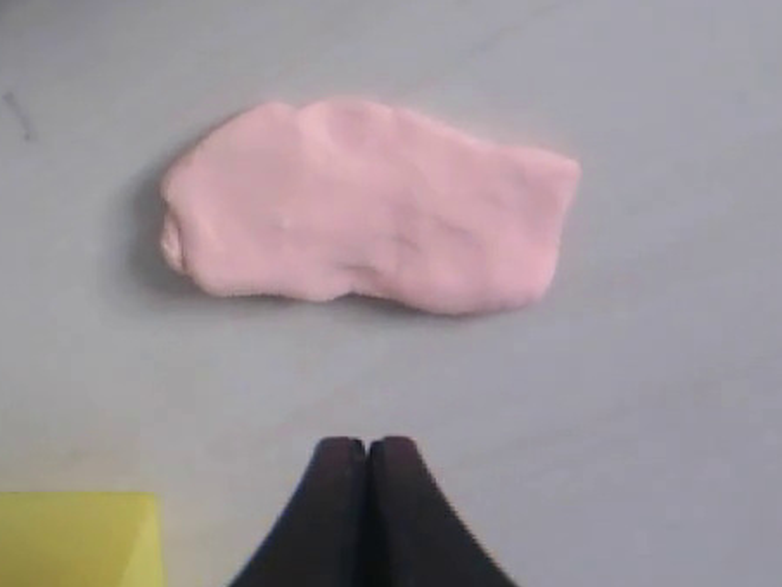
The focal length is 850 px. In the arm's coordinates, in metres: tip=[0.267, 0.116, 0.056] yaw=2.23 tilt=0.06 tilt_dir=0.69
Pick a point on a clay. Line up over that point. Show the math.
Clay: pixel (372, 225)
Going straight down, the gripper lands at: (362, 302)
Offset right in the image ≈ 0.002 m
Offset up in the image ≈ 0.017 m
Image right, in the arm's axes = (cos(yaw), sin(yaw)) = (cos(2.23), sin(2.23)) = (-0.612, 0.790)
Image up, in the arm's axes = (-sin(yaw), cos(yaw)) = (-0.790, -0.612)
Move = offset right × image right + offset up × image up = 0.002 × (-0.612, 0.790) + 0.017 × (-0.790, -0.612) = (-0.015, -0.009) m
Target = tip + move = (0.267, 0.116) + (-0.015, -0.009) = (0.252, 0.107) m
Length of the move = √((-0.015)² + (-0.009)²) = 0.017 m
Lined up before the move (within 0.02 m)? 0.017 < 0.02, so yes
